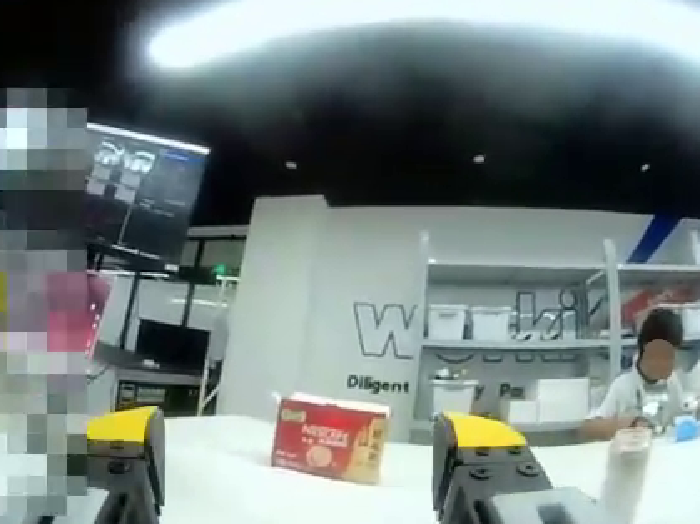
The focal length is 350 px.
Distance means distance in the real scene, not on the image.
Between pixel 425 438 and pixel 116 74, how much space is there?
3.673 metres

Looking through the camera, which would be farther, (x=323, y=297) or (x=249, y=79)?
(x=323, y=297)

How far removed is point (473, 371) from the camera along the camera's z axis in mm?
2712

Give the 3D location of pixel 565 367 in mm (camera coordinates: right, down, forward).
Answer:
(1861, 896, 2521)

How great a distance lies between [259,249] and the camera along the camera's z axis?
3.249 metres

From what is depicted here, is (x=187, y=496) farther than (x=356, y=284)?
No

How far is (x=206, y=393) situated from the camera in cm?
260.7

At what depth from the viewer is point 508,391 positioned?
2.583 meters

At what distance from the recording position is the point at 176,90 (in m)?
2.153

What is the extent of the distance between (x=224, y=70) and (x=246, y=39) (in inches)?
24.96

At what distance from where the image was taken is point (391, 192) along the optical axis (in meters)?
3.203

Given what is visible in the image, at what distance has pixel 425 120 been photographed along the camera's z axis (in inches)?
92.67

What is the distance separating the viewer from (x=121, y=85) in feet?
6.606

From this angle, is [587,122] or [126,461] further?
[587,122]

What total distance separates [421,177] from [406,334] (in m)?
1.337

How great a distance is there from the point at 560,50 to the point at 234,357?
3415 millimetres

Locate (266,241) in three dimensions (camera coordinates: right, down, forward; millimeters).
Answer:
(-784, -195, 3271)
